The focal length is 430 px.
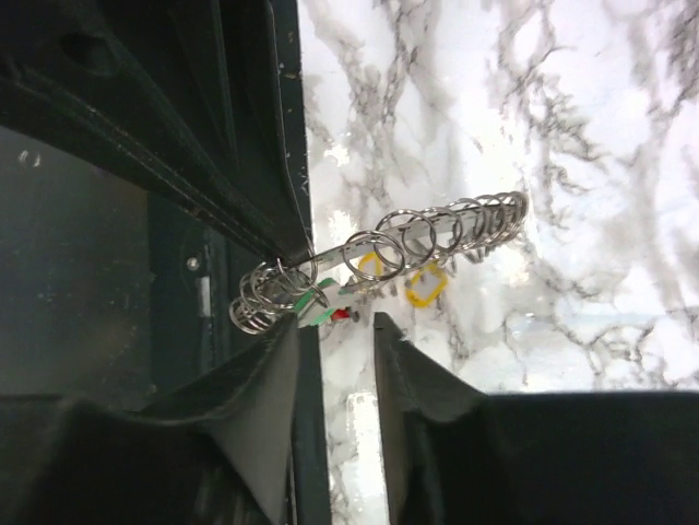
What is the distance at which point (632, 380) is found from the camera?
0.30m

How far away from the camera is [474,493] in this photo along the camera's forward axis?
3.5 centimetres

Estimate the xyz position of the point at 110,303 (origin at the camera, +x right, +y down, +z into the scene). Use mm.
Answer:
(-233, 37, 410)

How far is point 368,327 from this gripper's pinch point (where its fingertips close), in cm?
20.2

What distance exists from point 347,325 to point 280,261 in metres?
0.22

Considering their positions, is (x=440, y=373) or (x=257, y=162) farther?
(x=257, y=162)

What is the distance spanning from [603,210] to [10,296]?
1.845 ft

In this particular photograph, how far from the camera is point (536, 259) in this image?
0.32 metres

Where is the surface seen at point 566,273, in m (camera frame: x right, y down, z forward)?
(0.159, 0.007, 0.317)

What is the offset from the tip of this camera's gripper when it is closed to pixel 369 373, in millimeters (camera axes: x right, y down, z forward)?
(20, 67, 195)

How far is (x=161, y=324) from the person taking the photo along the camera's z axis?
394mm

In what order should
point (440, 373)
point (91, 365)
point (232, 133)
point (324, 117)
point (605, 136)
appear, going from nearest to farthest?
point (440, 373)
point (232, 133)
point (605, 136)
point (324, 117)
point (91, 365)

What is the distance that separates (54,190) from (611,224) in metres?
0.52

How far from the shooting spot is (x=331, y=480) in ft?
1.12

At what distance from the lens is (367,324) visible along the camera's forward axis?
0.35 meters

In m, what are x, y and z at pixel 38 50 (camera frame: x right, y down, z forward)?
(-0.056, -0.038, 0.076)

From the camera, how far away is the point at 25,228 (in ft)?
1.47

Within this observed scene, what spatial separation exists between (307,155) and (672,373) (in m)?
0.32

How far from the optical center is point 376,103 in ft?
1.21

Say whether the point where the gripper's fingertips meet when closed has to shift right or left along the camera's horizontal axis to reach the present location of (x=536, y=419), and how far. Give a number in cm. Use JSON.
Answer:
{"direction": "right", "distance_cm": 2.0}

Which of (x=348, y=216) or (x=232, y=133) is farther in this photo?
(x=348, y=216)

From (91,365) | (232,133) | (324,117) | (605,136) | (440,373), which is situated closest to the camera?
(440,373)

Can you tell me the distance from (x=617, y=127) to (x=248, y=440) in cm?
35.5

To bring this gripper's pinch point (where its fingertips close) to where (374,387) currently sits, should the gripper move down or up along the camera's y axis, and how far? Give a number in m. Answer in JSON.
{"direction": "down", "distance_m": 0.078}

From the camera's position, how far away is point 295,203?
0.14 meters

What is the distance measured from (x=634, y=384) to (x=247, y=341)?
299 millimetres

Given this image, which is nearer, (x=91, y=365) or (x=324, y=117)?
(x=324, y=117)
